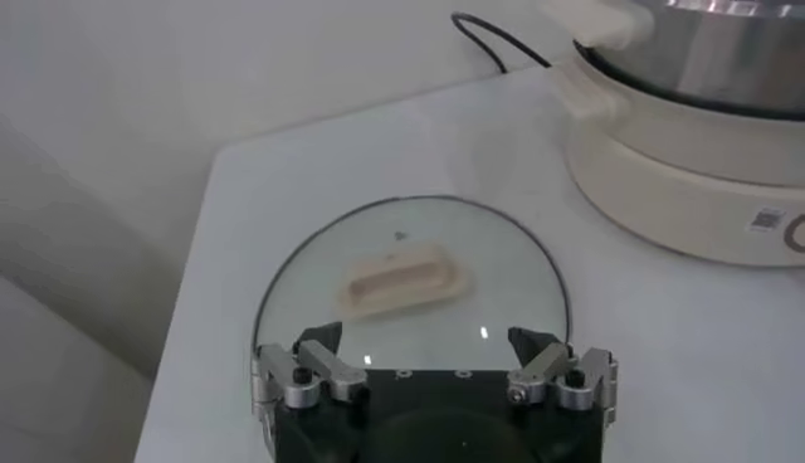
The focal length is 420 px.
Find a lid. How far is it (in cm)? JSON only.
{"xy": [425, 269], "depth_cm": 34.2}
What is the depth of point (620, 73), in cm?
30.1
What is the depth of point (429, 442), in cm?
12.6
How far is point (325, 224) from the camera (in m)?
0.462
